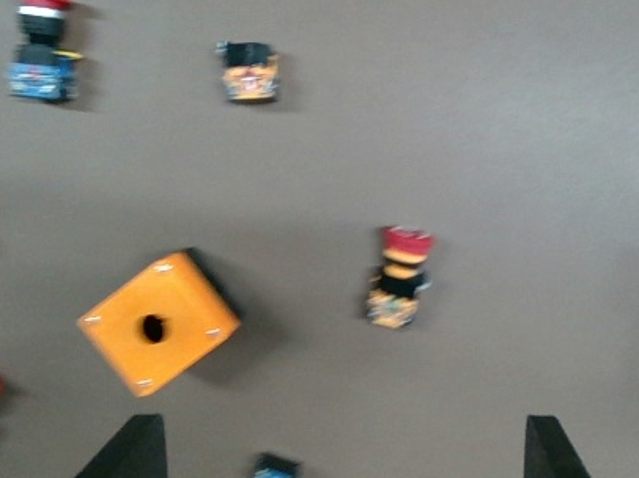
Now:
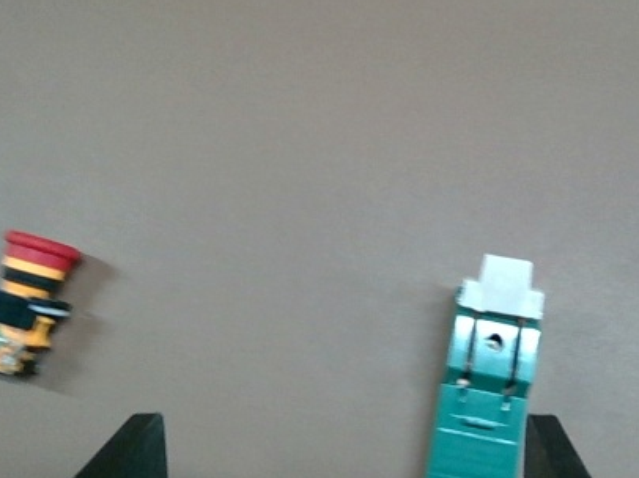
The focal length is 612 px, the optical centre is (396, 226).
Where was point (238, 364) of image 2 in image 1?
[545, 308]
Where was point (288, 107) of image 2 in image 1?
[573, 111]
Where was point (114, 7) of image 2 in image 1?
[414, 10]
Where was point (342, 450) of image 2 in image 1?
[616, 359]
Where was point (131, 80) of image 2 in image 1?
[440, 85]
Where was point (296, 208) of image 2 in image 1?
[582, 195]
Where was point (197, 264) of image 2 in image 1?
[511, 239]
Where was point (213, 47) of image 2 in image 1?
[507, 54]
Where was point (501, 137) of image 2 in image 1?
out of view
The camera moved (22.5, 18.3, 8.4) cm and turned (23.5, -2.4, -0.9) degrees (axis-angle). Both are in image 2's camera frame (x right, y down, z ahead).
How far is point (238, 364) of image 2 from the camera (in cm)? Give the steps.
Match in image 1: (545, 308)
Lens distortion: small
Without the rotation = (545, 308) rotated by (-23.5, 2.4, 0.9) degrees = (595, 602)
Parallax in x = 595 - 238 = 357 px
Pixels from centre = 595 - 396 = 199 px
Depth = (focal length * move right - pixels from centre * move ahead) / parallax = (612 * 22.5 - 199 * 8.4) / 357 = (13770 - 1671.6) / 357 = 12098.4 / 357 = 33.9 cm
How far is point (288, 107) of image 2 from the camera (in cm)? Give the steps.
Match in image 1: (573, 111)
Lens distortion: small
Without the rotation = (573, 111) rotated by (-23.5, 2.4, 0.9) degrees = (603, 369)
Parallax in x = 603 - 288 = 315 px
Pixels from centre = 603 - 396 = 207 px
Depth = (focal length * move right - pixels from centre * move ahead) / parallax = (612 * 22.5 - 207 * 8.4) / 315 = (13770 - 1738.8) / 315 = 12031.2 / 315 = 38.2 cm
